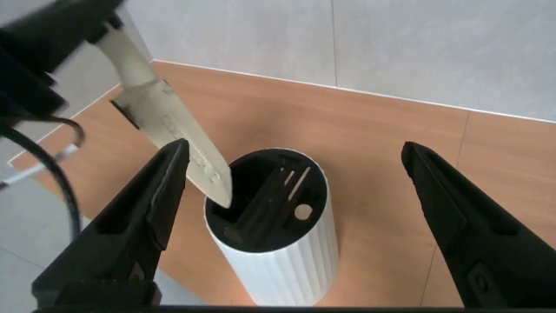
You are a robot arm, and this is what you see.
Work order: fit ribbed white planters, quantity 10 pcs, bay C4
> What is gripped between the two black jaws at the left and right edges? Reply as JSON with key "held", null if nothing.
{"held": null}
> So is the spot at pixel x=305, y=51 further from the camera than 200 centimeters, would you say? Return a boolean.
False
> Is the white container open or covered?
open
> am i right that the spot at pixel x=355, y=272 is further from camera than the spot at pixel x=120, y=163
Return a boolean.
False
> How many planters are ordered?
10 pcs
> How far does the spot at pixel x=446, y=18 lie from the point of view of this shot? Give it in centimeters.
53
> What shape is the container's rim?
round
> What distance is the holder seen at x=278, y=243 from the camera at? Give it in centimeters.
30
